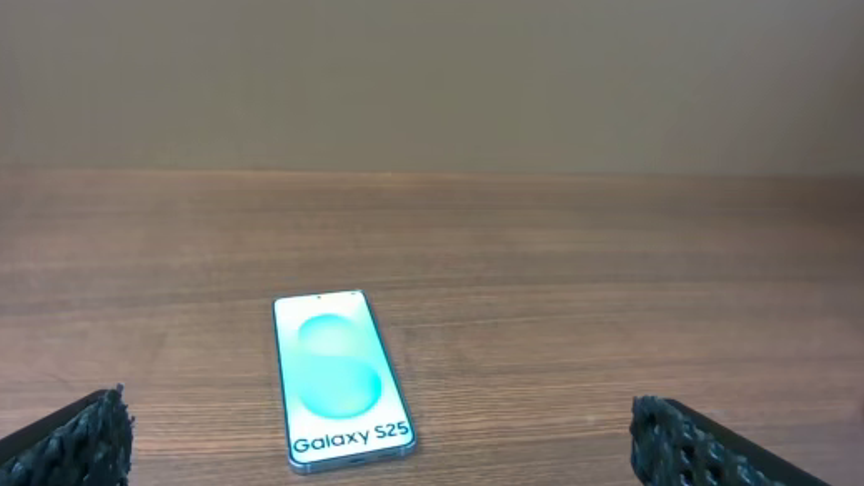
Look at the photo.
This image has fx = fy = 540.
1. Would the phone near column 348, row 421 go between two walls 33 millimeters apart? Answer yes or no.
no
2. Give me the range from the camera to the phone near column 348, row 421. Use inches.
11.9 inches
